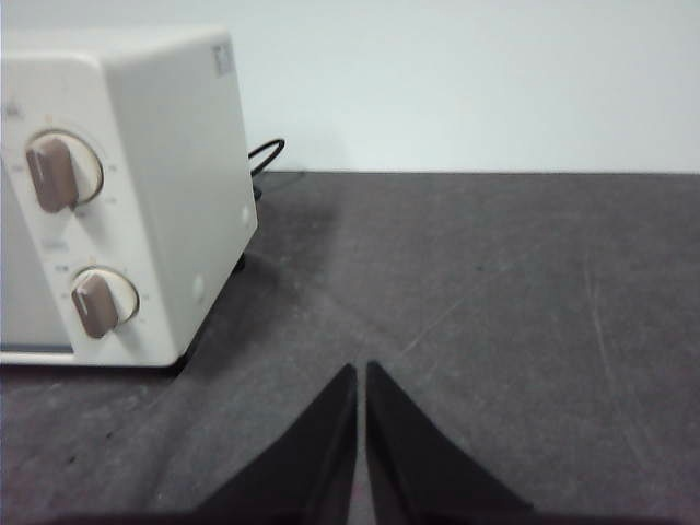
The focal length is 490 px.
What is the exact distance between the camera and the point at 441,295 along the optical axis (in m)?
0.414

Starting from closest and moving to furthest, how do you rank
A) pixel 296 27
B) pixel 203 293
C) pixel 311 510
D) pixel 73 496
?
pixel 311 510 < pixel 73 496 < pixel 203 293 < pixel 296 27

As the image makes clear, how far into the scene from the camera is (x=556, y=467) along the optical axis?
26.3 cm

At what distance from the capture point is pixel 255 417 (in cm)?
29.9

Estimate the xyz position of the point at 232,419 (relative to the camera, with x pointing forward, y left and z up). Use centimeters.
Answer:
(29.9, 7.6, -9.6)

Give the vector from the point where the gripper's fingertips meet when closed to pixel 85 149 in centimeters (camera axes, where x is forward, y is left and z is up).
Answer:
(11.5, 13.2, 8.3)

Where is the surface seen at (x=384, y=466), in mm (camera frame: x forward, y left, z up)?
(94, -5, -39)

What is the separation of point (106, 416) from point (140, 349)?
48mm

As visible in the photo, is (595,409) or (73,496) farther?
(595,409)

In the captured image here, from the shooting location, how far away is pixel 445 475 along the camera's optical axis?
0.074 meters

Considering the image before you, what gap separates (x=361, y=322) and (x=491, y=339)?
98 millimetres

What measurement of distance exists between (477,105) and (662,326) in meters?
0.383

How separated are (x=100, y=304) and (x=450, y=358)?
8.70 inches

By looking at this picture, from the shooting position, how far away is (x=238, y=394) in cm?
31.7

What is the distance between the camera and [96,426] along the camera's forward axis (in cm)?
29.6

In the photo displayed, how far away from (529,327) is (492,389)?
0.078 metres

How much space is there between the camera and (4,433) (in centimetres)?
29.1

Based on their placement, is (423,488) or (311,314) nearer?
(423,488)

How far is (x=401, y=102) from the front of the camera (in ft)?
2.135

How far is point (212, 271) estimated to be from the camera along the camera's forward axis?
0.356 metres

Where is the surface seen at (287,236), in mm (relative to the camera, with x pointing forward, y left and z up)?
(526, 76, 26)

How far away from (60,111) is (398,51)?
47.6cm

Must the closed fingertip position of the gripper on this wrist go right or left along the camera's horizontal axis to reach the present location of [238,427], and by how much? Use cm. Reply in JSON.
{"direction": "left", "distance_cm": 7.2}

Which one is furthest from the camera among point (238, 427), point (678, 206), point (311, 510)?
point (678, 206)

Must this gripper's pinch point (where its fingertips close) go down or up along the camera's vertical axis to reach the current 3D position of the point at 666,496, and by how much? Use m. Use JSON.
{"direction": "down", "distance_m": 0.088}

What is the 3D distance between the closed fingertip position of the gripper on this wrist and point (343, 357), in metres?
0.227

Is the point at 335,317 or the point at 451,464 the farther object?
the point at 335,317
